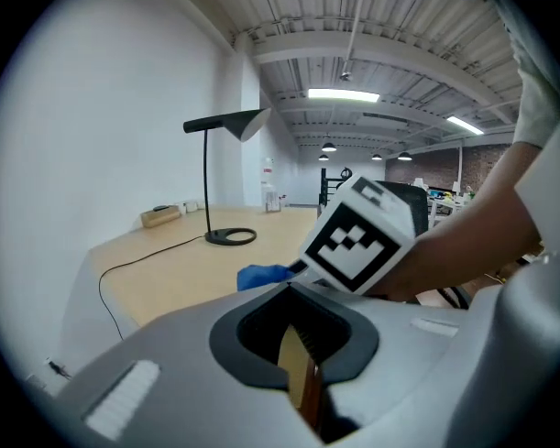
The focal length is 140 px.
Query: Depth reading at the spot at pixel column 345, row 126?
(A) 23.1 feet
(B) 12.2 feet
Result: (B)
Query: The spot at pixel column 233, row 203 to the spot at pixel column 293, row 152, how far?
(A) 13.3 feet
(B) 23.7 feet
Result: (A)
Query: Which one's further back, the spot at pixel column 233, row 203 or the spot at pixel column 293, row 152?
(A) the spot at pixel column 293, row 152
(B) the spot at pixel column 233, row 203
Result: (A)
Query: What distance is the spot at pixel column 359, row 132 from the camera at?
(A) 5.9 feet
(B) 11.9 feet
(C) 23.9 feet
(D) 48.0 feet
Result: (B)
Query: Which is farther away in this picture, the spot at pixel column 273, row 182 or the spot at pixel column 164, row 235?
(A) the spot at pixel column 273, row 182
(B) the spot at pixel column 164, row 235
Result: (A)
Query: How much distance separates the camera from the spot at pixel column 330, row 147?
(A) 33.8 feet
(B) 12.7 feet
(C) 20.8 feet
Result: (B)
